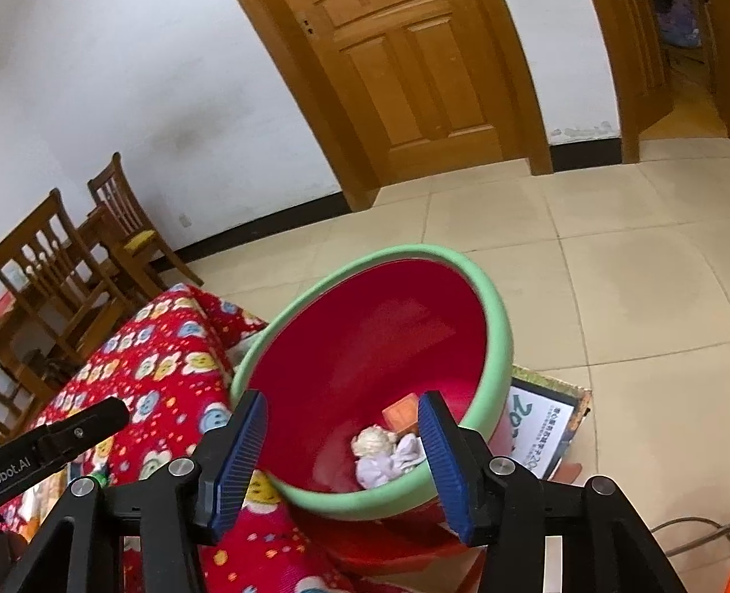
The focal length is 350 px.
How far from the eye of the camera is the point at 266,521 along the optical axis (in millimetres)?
158

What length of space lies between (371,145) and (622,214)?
3.947 feet

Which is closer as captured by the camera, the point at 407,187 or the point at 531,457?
the point at 531,457

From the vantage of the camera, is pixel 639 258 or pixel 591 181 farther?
pixel 591 181

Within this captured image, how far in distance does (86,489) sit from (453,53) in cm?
169.3

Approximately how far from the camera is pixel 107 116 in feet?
5.082

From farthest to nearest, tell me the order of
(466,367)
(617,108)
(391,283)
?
1. (617,108)
2. (466,367)
3. (391,283)

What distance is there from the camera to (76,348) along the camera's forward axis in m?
1.015

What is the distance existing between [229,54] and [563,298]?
5.370 ft

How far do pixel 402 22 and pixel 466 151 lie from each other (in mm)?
691

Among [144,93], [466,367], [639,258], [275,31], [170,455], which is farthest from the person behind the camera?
[144,93]

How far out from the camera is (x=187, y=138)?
161.6 centimetres

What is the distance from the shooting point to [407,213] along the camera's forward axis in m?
1.525

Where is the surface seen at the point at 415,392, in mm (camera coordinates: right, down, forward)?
(68, 128, 461)

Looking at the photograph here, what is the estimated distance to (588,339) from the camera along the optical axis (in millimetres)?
741

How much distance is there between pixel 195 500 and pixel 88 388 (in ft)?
1.532

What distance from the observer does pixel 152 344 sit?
1.216 feet

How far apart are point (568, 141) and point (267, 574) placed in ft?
5.273

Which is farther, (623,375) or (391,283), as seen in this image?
(623,375)

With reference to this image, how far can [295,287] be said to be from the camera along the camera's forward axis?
1.458 meters

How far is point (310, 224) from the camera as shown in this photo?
73.15 inches

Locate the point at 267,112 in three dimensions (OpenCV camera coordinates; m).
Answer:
(-0.442, -0.860, 1.455)

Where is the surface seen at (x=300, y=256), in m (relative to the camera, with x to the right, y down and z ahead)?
(-0.302, -0.186, 1.643)
